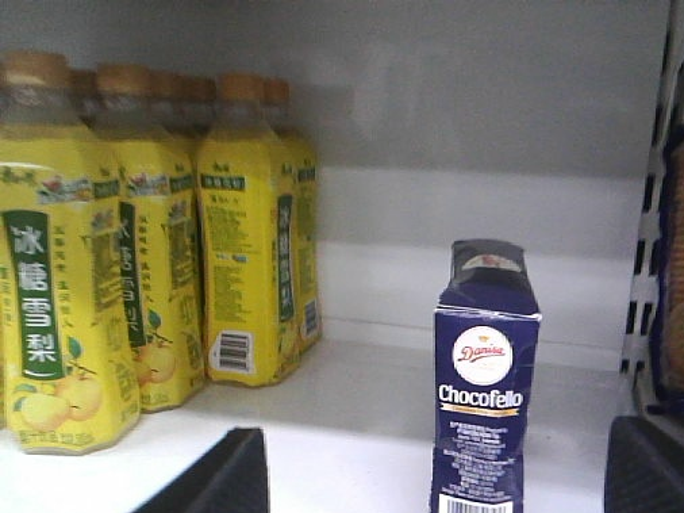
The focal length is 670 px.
What distance is the yellow label @ x=70, y=386 from the robot's fingertips?
a: 494 mm b: 316 mm c: 773 mm d: 1208 mm

b

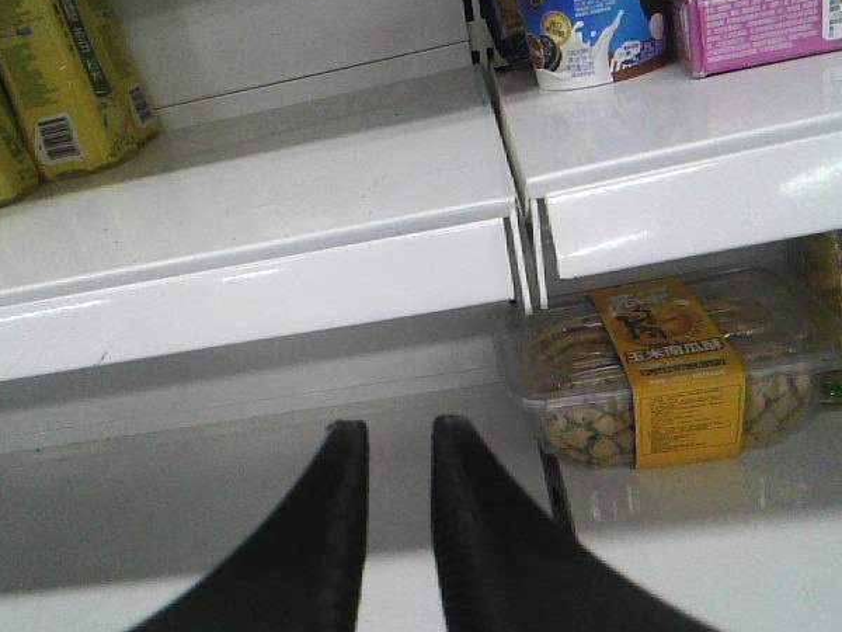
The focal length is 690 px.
What distance is the yellow label @ x=684, y=371 from the robot's fingertips?
a: 1290 mm b: 399 mm c: 590 mm d: 872 mm

b

